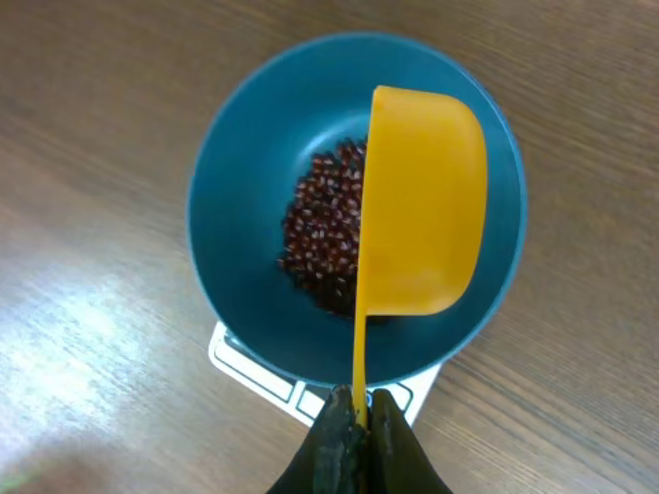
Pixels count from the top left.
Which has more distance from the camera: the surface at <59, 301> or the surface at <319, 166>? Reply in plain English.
Of the surface at <319, 166> and the surface at <59, 301>, the one sitting further away is the surface at <59, 301>.
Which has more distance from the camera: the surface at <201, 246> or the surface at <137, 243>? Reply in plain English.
Of the surface at <137, 243> and the surface at <201, 246>, the one sitting further away is the surface at <137, 243>.
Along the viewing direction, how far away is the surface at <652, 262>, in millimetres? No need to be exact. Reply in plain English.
Measured from the camera, the surface at <652, 262> is 249 mm away.
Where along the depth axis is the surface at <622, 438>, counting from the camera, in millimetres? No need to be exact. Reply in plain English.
The camera depth at the surface at <622, 438> is 251 mm.
